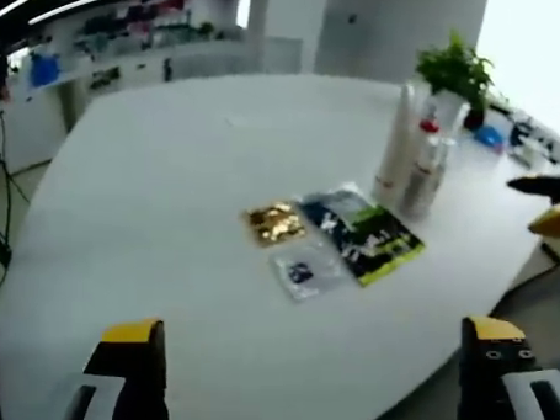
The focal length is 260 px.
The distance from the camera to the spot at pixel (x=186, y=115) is 60.9 cm.
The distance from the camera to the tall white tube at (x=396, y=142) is 31.6 cm.
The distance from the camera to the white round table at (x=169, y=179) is 38.4 cm.
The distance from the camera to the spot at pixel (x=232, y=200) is 35.5 cm.
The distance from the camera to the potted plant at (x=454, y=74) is 73.5 cm.
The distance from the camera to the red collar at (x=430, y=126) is 31.9 cm.
